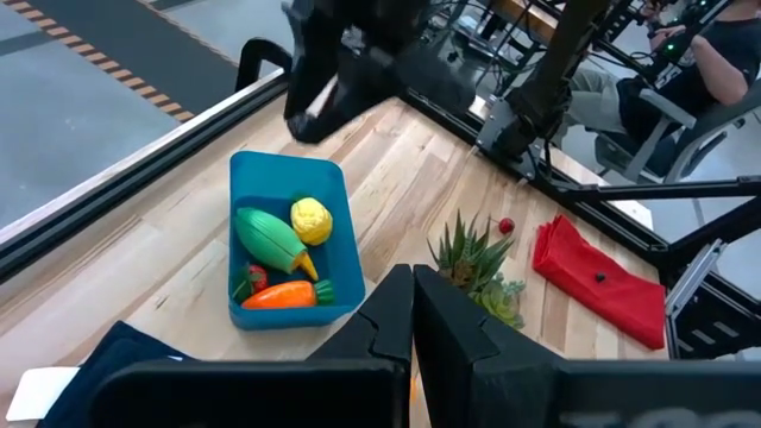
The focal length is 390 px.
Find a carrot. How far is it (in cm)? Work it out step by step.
Pixel: (291, 295)
Edge pixels: (251, 296), (332, 292)
Size in pixels = sqrt((332 - 251)^2 + (296 - 292)^2) = 81 px
Physical size: about 8.0 cm
Depth = focal length * physical size / size in pixels = 390 * 8.0 / 81 = 38.5 cm
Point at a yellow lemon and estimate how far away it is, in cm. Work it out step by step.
Pixel: (310, 215)
Edge pixels: (312, 197), (312, 244)
Size in pixels = 244 - 197 = 47 px
Physical size: about 5.3 cm
Depth = focal length * physical size / size in pixels = 390 * 5.3 / 47 = 44.0 cm
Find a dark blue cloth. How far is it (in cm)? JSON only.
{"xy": [125, 348], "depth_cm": 32.2}
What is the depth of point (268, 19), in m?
2.347
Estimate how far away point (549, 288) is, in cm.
58.1
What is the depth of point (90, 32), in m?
1.729
